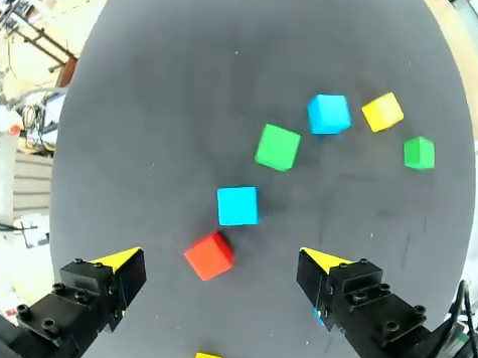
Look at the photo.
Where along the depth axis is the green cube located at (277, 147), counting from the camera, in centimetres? 16.5 cm.
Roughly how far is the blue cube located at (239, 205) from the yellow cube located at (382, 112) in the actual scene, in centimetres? 16.9 cm.
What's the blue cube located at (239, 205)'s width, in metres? 0.031 m.
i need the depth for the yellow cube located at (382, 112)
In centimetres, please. 16.3 cm.
